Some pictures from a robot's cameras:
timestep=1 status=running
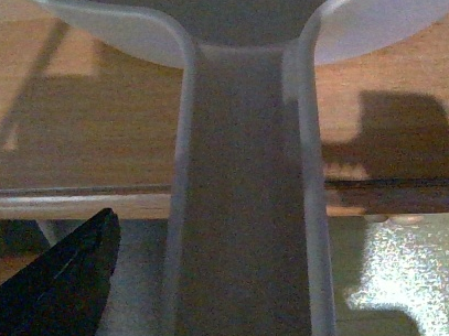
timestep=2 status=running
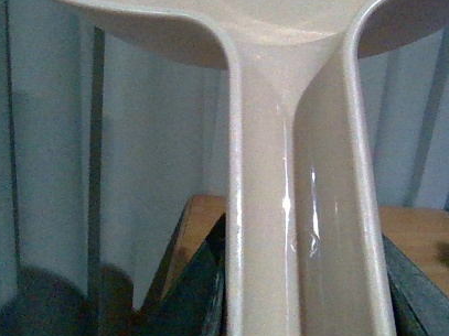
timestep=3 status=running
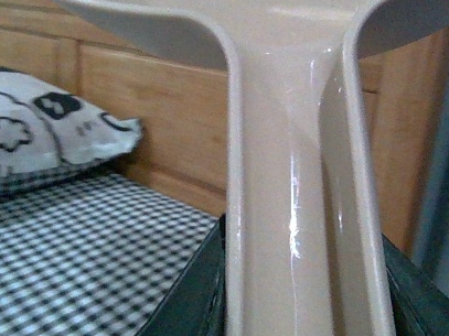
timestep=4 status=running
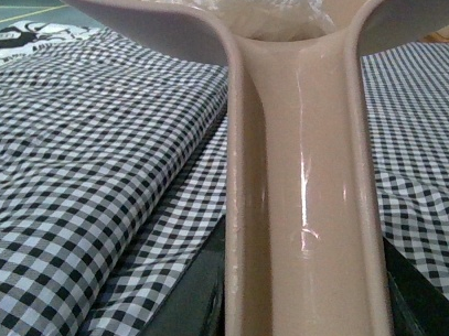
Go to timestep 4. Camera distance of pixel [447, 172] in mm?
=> 653 millimeters
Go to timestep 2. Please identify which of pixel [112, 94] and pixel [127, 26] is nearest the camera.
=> pixel [127, 26]
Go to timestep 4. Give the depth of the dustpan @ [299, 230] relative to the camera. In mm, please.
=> 84 millimeters
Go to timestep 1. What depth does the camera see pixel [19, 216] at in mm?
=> 176 millimeters
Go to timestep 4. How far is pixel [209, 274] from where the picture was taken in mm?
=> 78 millimeters
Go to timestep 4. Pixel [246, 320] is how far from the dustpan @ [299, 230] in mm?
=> 20 millimeters
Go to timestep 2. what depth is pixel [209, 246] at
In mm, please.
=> 90 millimeters
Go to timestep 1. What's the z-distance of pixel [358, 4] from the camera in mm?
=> 94 millimeters
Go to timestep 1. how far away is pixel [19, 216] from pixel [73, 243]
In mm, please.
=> 98 millimeters
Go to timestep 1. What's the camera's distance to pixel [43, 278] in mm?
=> 82 millimeters
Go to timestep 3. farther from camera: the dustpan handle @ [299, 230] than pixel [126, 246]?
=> no
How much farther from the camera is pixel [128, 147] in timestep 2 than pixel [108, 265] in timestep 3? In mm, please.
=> 91 millimeters
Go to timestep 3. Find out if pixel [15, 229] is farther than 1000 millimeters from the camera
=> no
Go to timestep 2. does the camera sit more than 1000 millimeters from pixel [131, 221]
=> no
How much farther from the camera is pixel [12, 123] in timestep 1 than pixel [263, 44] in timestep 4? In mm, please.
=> 77 millimeters
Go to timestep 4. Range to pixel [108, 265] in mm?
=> 449 millimeters
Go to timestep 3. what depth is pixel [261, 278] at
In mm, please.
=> 87 millimeters
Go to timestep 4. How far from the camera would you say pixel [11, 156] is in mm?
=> 578 millimeters
